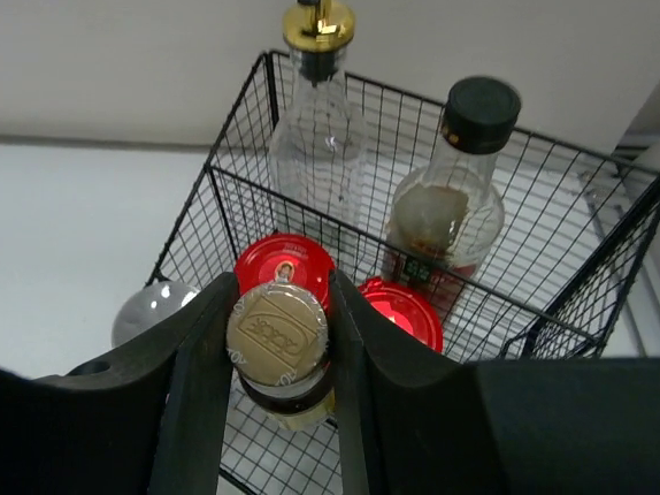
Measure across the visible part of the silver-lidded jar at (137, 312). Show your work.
Physical size ≈ 4.5 cm
Edges: (111, 328), (185, 284)
Size in pixels = √((185 − 111)² + (328 − 284)²) = 86 px
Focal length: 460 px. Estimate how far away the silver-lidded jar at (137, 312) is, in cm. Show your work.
Depth = focal length × physical size ÷ size in pixels = 460 × 4.5 ÷ 86 = 24.1 cm
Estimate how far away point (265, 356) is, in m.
0.116
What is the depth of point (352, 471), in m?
0.091
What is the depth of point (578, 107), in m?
0.524
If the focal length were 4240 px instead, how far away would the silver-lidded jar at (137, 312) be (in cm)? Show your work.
Depth = focal length × physical size ÷ size in pixels = 4240 × 4.5 ÷ 86 = 221.9 cm
